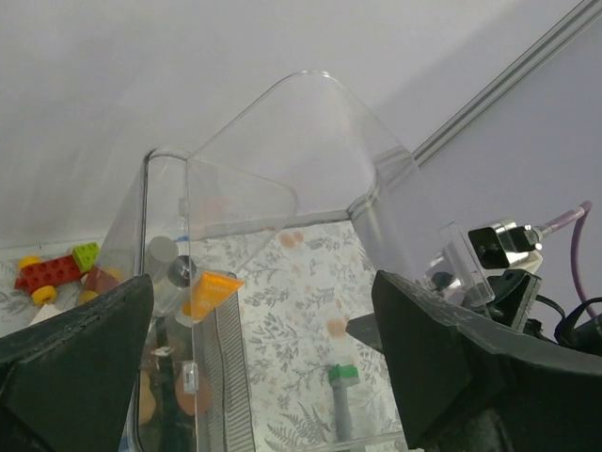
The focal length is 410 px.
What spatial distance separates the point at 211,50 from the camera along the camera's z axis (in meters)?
0.41

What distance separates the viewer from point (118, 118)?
426 millimetres

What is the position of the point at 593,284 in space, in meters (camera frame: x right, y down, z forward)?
(0.539, 0.109, 0.786)

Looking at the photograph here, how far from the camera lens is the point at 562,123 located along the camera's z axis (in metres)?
0.79

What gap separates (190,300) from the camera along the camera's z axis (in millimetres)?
440

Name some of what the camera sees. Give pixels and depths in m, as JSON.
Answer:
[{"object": "red-green block car", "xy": [56, 269], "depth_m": 0.505}]

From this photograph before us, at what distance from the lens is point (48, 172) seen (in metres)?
0.44

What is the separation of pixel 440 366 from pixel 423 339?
0.034 ft

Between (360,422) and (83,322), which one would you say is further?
(360,422)

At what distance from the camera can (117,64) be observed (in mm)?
370

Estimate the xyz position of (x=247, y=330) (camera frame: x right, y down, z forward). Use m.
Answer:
(-0.090, 0.174, 0.670)

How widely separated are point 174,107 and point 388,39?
30.1 cm

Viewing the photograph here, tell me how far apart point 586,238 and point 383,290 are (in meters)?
0.82

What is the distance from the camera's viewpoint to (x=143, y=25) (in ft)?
1.16

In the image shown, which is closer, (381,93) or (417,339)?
(417,339)

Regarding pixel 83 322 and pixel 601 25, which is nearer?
pixel 83 322

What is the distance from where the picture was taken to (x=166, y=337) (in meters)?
0.49

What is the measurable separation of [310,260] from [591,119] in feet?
1.88
